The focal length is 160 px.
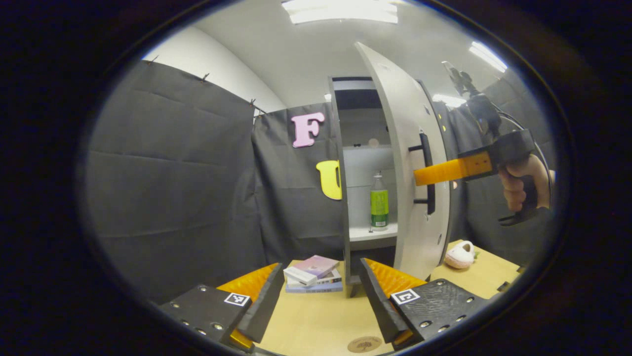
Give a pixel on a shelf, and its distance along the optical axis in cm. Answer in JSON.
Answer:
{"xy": [372, 232], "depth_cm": 47.6}

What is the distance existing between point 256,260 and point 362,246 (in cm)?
74.6

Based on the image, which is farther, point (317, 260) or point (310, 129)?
point (310, 129)

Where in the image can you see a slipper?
(459, 256)

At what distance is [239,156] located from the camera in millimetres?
1044

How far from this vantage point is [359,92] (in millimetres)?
533

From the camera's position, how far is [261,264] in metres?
0.956

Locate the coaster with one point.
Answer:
(363, 343)

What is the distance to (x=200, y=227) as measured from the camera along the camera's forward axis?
25.86 inches

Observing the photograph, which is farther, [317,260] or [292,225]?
[292,225]

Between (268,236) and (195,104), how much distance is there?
3.756 feet

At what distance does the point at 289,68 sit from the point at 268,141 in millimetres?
1669

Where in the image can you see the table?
(316, 322)

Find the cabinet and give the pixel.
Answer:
(345, 162)

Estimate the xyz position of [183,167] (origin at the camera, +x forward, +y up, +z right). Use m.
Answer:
(0.615, 0.066, -0.690)

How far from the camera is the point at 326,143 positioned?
1147 millimetres

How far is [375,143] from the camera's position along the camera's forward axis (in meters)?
0.734

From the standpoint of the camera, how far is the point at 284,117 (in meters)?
1.243

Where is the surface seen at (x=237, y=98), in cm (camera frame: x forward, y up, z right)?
(103.5, 76.1, -65.1)

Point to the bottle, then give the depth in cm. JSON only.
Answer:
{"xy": [379, 203], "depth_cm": 49.3}

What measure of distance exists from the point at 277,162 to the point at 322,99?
2348 millimetres

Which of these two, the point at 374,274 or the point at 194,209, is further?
the point at 194,209

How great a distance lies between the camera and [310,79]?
2.152 metres
